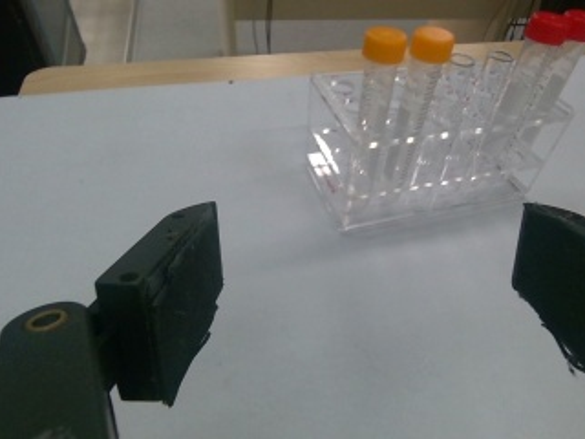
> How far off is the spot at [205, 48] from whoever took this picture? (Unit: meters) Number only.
2.10
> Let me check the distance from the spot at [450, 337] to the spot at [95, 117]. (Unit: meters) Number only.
0.32
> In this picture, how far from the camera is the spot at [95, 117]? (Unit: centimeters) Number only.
35
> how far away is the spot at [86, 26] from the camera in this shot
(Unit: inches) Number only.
88
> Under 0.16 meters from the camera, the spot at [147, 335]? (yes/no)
Yes.
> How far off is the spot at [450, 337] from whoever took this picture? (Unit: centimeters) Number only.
21
